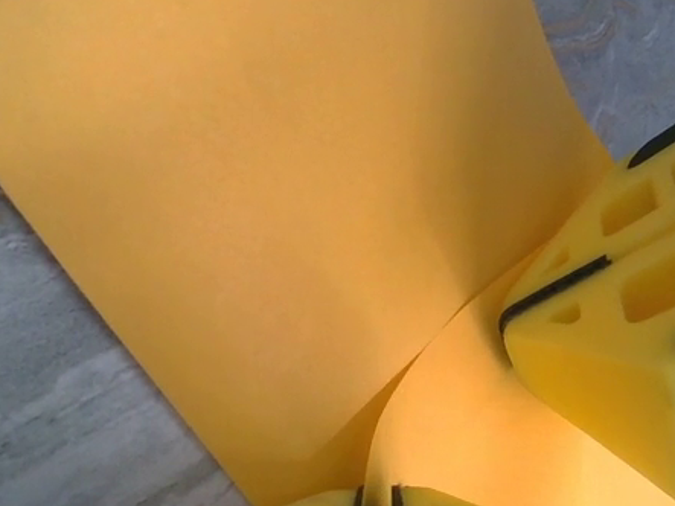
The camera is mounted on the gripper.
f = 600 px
Depth reading at the spot at pixel (268, 214)? -> ~0.087m.
Can you tell if the spot at pixel (107, 8) is more than 0.06m away from the camera? -> Yes.
depth from camera for the spot at pixel (371, 314) -> ~0.094m.
Camera-to-spot at pixel (358, 314) range? -> ~0.093m.
what is distance between the spot at pixel (457, 259) and the spot at pixel (107, 8) -> ~0.064m.
